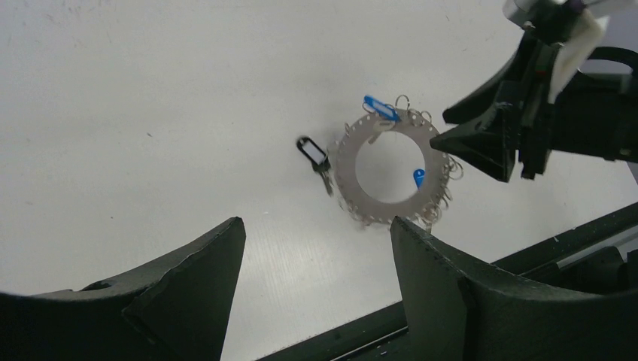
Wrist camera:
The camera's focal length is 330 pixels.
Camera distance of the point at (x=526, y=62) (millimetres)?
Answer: 234 millimetres
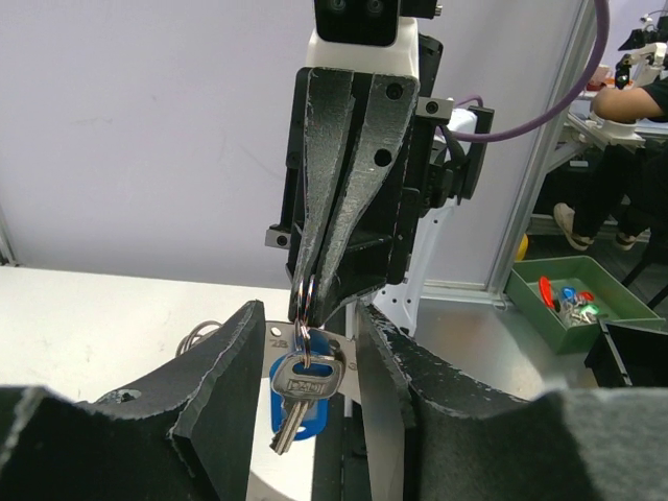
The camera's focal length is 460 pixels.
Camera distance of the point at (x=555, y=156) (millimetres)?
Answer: 2301 millimetres
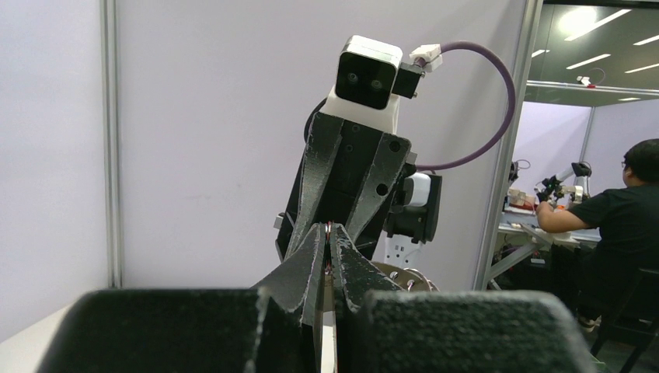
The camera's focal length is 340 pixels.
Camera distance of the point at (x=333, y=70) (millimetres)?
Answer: 804 millimetres
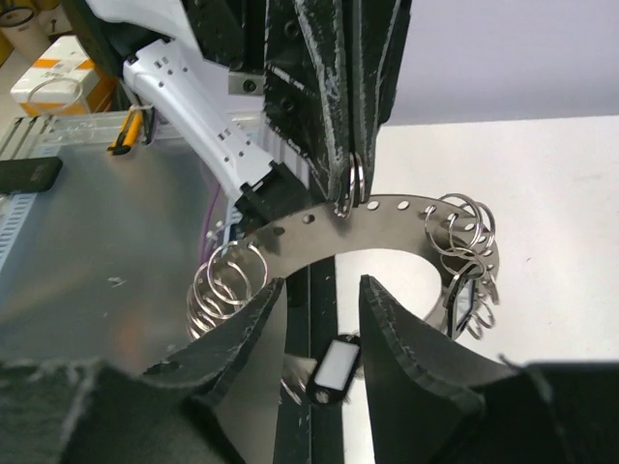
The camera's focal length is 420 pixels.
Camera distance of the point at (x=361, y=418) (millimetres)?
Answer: 475 millimetres
